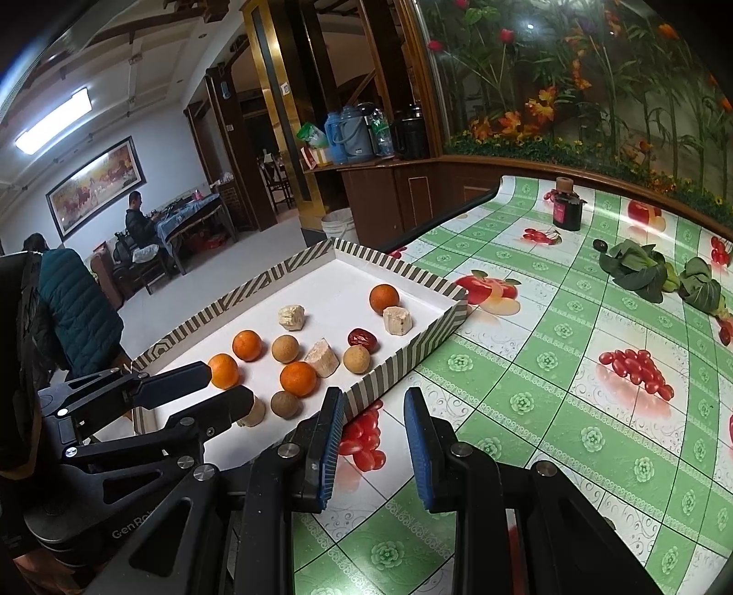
Next, the distance between the spot at pixel column 147, row 258 and the spot at pixel column 540, row 306. Report lengths in meters.
=> 4.05
Looking at this photo, what's the depth of the spot at pixel column 140, row 256 in meters?
=> 2.69
Estimate depth: the green tablecloth at column 549, row 366. Report lengths in meters.
=> 0.21
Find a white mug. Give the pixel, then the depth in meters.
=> not in the image
Locate a dark bottle and estimate the distance from the camera (meters).
=> column 567, row 207, 0.37 metres
